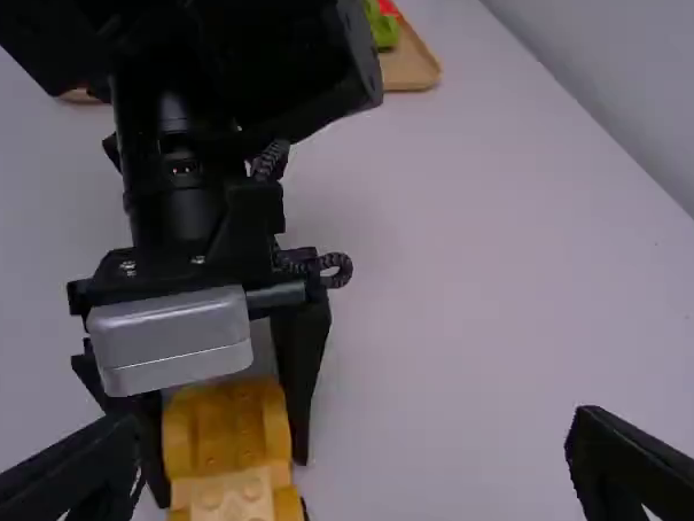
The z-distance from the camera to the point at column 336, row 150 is 15.4 inches.
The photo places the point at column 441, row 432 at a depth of 9.6 inches.
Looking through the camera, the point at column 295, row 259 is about 7.6 inches away.
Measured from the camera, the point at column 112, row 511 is 3.3 inches away.
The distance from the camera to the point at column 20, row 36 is 6.2 inches.
